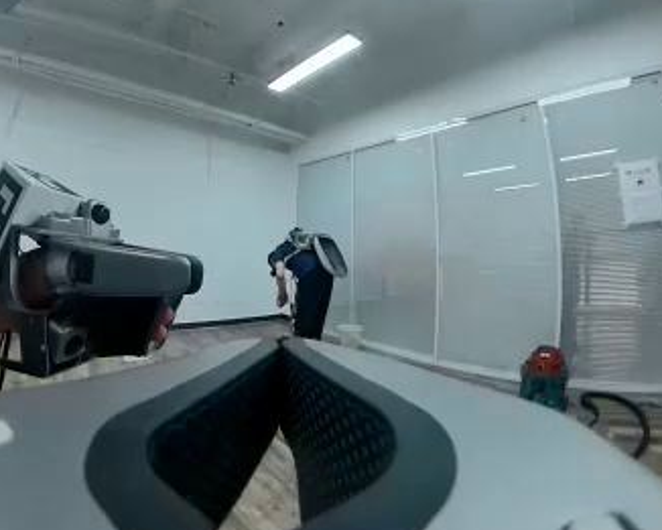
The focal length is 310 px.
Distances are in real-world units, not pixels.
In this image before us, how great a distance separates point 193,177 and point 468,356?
352.5 cm

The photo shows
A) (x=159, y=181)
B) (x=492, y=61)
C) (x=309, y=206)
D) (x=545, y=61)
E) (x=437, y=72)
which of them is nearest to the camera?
(x=545, y=61)

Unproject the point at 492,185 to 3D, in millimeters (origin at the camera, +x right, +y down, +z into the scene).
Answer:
(1460, -648, 2576)

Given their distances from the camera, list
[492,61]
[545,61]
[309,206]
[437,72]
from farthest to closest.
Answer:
[309,206] > [437,72] > [492,61] > [545,61]

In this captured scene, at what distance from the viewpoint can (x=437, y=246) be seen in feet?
9.78

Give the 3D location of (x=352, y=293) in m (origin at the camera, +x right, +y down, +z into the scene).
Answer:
(0.253, 0.338, 3.712)

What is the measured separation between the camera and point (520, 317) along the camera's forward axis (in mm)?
2493

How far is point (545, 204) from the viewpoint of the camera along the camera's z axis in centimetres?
229.2

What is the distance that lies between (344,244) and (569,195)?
7.903 feet

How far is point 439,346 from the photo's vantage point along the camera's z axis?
9.839 ft

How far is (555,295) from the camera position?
2.30 m

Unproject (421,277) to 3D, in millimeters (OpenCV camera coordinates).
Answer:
(902, 136, 3112)

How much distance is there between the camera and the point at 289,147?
4332mm

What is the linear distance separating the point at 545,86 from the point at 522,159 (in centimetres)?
67.4

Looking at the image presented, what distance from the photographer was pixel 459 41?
253.5 centimetres

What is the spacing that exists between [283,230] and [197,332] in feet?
5.82

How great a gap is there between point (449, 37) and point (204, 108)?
288.7 cm

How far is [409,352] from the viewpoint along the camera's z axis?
10.580 ft

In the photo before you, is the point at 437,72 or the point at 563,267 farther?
the point at 437,72

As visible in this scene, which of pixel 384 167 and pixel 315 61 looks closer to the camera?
pixel 315 61

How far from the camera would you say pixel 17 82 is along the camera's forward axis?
6.085 ft

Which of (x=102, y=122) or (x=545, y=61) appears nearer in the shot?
(x=545, y=61)

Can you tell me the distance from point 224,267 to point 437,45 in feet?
11.72
